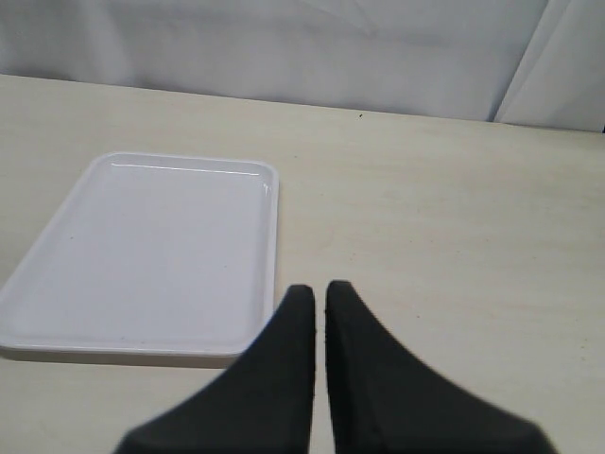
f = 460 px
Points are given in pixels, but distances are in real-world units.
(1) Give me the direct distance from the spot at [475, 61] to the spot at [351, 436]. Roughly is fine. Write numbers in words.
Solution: Seventy-one centimetres.
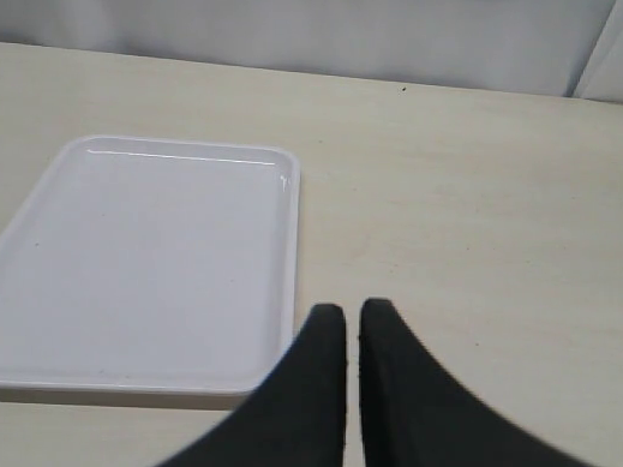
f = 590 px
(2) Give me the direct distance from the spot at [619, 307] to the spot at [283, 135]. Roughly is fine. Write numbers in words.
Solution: Thirty-four centimetres.
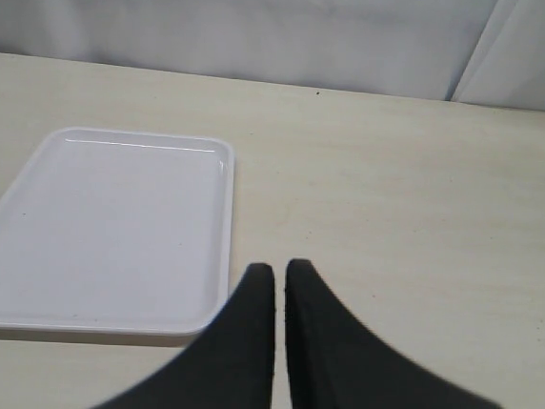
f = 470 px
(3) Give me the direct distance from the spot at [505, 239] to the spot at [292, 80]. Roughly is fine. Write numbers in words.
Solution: Forty centimetres.
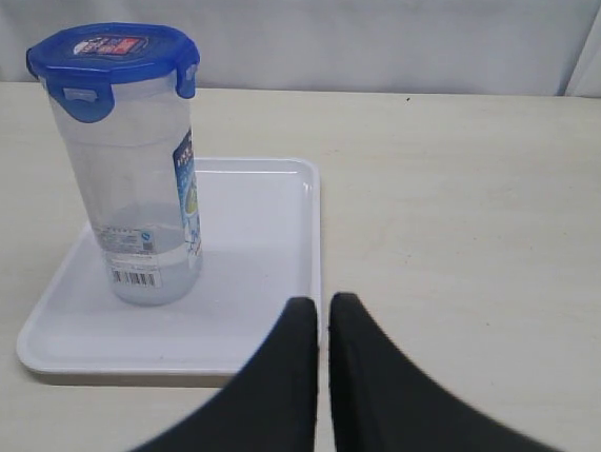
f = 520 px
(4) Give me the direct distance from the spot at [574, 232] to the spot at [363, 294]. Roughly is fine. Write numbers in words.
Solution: Twenty-one centimetres.
